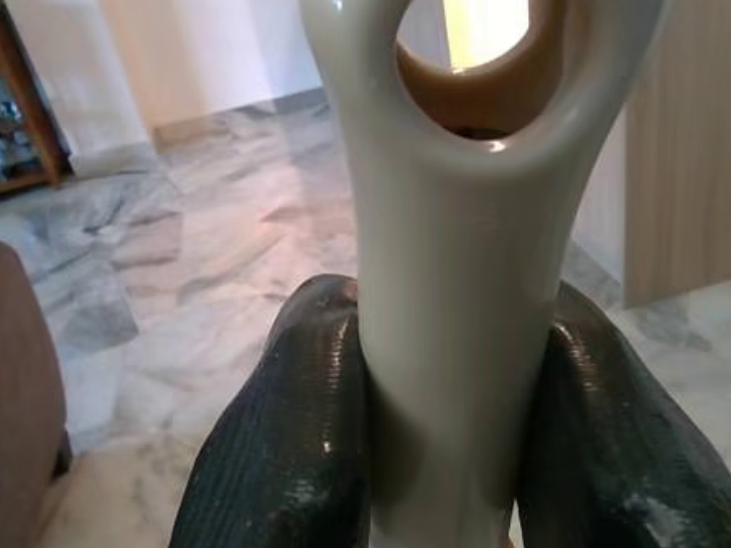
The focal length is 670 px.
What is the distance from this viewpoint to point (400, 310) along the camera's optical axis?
64 millimetres

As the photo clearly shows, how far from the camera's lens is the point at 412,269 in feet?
0.201

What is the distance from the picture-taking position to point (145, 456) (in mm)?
1234

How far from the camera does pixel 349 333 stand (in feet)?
0.236

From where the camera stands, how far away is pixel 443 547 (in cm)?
8.5

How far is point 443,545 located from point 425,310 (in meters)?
0.038

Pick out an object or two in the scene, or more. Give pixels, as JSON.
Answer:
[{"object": "broom handle", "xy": [474, 196]}]

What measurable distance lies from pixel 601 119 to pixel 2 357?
1.060 metres

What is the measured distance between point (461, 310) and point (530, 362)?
0.012 metres

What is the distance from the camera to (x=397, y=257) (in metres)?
0.062

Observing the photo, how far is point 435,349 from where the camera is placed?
0.065 metres

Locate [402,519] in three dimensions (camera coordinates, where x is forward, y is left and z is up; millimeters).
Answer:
(83, -5, -30)

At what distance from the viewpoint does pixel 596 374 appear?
2.71 inches

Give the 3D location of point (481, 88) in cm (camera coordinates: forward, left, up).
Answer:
(6.4, -1.1, 1.8)
